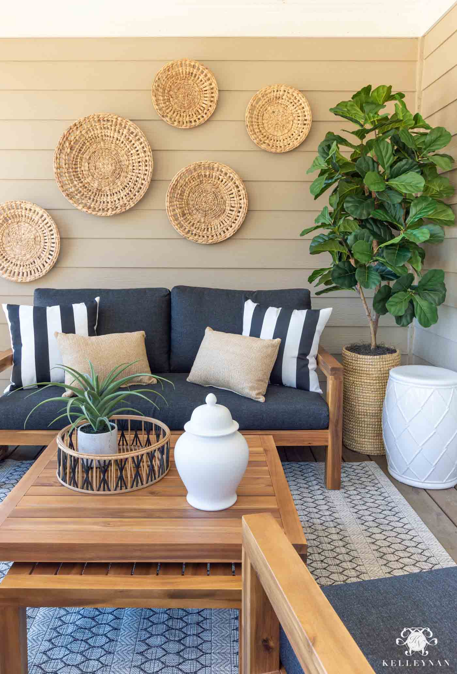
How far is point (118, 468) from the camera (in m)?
1.736
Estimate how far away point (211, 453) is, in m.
1.519
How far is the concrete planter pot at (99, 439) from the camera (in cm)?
175.2
